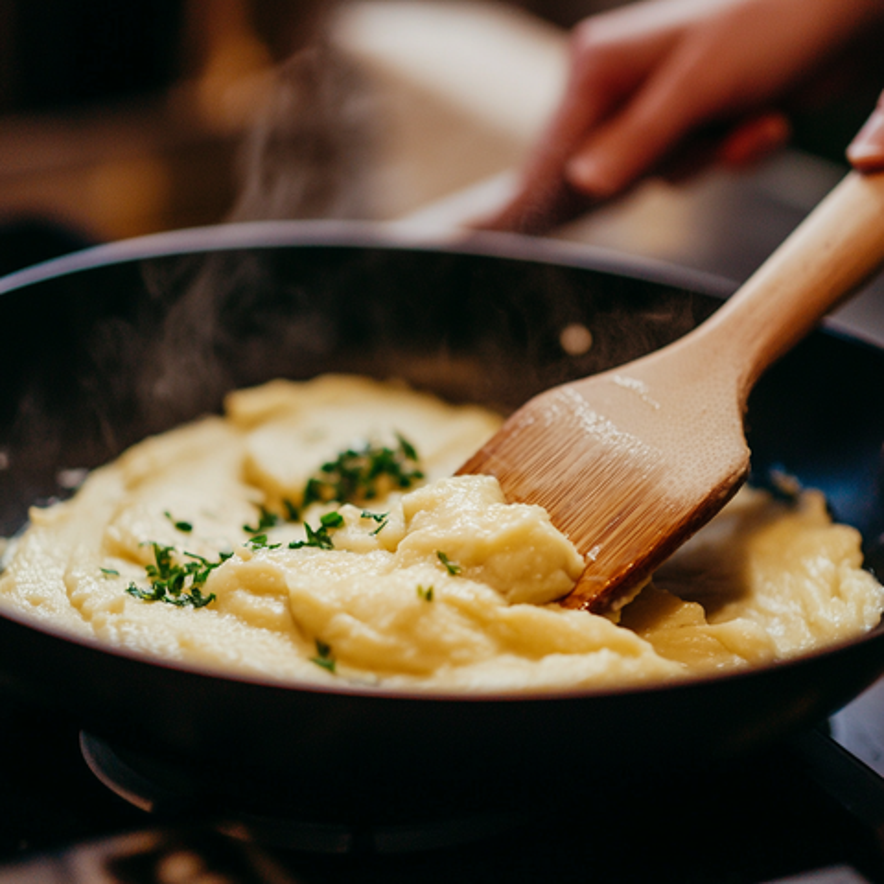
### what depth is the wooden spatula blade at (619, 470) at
I'd estimate 34.9 cm.

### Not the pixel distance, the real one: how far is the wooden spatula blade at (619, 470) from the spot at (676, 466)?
Estimated: 1.5 cm.

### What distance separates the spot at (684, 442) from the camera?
It's 35.1 cm away.

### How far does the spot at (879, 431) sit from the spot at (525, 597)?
Roughly 13.1 cm.

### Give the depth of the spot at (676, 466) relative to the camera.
It's roughly 34.6 cm from the lens.

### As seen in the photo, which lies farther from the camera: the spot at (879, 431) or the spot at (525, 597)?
The spot at (879, 431) lies farther out.

